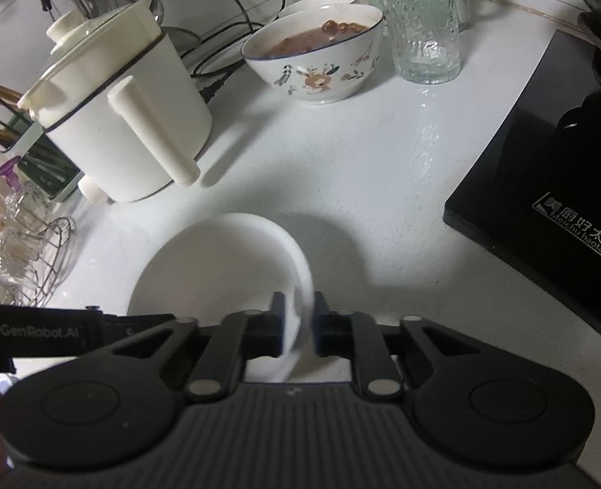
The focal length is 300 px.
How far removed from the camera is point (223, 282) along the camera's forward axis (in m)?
0.177

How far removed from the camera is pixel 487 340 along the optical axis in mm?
141

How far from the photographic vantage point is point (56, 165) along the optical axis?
1.167ft

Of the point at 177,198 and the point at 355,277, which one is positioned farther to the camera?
the point at 177,198

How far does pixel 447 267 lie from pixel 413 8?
9.22 inches

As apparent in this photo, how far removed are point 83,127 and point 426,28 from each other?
332 millimetres

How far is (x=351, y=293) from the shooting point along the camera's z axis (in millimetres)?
183

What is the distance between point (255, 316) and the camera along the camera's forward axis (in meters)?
0.102

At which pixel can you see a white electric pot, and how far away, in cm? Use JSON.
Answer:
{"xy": [125, 107], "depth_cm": 17.8}

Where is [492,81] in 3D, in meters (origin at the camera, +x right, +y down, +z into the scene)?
(0.207, -0.169, 0.243)

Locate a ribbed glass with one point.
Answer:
(422, 32)

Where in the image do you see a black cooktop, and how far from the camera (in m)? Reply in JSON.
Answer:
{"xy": [538, 198], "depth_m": 0.157}

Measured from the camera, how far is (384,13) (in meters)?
0.231

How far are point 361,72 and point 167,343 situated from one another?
10.70 inches

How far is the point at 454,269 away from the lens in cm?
16.9

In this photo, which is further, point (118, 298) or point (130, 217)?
point (130, 217)

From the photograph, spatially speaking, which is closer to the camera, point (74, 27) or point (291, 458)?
point (291, 458)

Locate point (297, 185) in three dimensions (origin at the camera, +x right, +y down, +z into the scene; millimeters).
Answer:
(-2, -47, 243)

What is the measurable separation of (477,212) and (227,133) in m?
0.264

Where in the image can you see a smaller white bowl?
(319, 1)

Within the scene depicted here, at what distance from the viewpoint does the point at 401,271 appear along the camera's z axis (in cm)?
18.0
